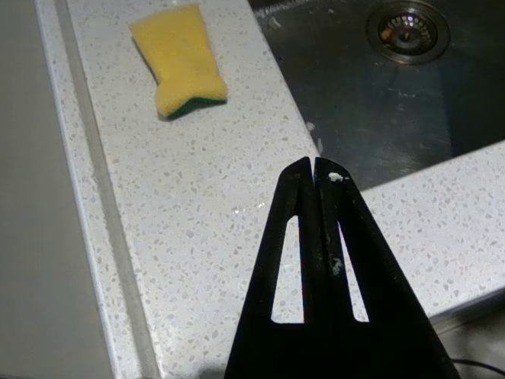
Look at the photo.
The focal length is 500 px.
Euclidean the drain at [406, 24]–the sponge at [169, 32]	43.7 cm
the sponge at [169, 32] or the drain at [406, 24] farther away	the drain
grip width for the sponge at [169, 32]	4.9 cm
